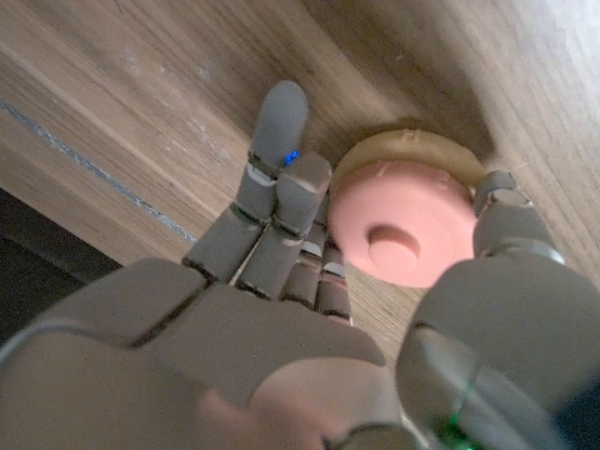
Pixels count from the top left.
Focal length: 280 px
the depth at the pink disk at x=404, y=231?
(A) 12.6cm
(B) 3.7cm
(C) 6.8cm
(D) 2.0cm
=> A
Give me the depth of the wider tan disk at x=410, y=148.
(A) 12.0cm
(B) 19.8cm
(C) 7.2cm
=> A
Next, the distance between the wider tan disk at x=410, y=148 and the pink disk at x=404, y=231.
(A) 2.4cm
(B) 3.5cm
=> B
Which is nearer in depth, the spot at x=108, y=78 or the spot at x=330, y=255?
(A) the spot at x=108, y=78
(B) the spot at x=330, y=255
=> B
How long would a straight line from the spot at x=451, y=106 to the spot at x=108, y=78 be?
(A) 44.9cm
(B) 5.0cm
(C) 21.6cm
(D) 10.4cm
=> C
